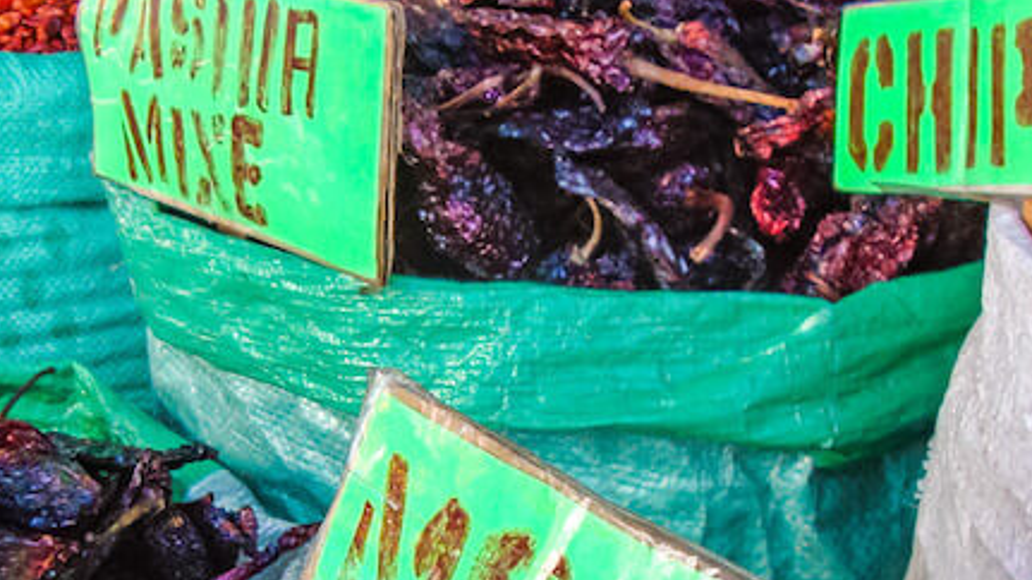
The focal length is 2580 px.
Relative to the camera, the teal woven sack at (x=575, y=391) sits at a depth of 1.48m.
